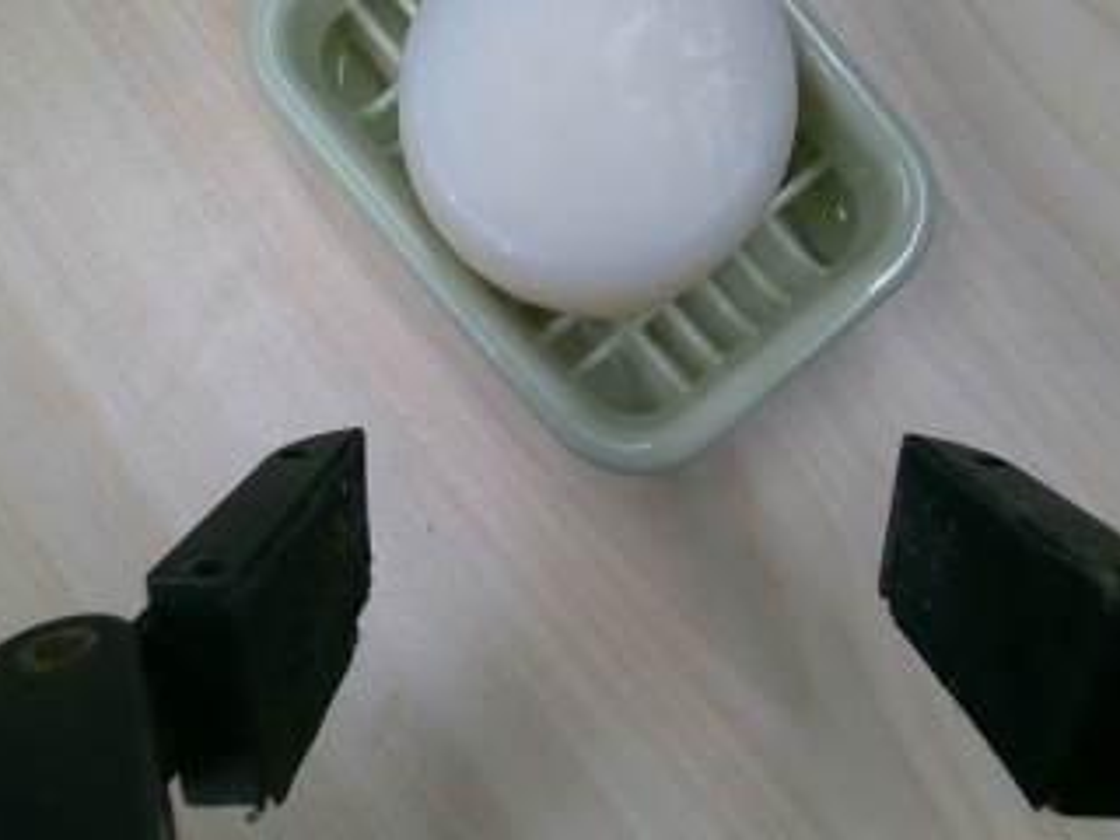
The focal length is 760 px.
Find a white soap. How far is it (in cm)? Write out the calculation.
Position in the image: (596, 113)
Edge pixels: (407, 159), (785, 159)
Apparent span = 785 - 407 = 378 px
Physical span: about 6.1 cm
Depth = focal length * physical span / apparent span = 760 * 6.1 / 378 = 12.3 cm
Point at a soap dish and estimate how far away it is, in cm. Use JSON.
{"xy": [642, 383], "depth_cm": 15.4}
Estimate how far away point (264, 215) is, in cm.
17.4
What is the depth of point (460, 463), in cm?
17.6
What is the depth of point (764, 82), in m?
0.12
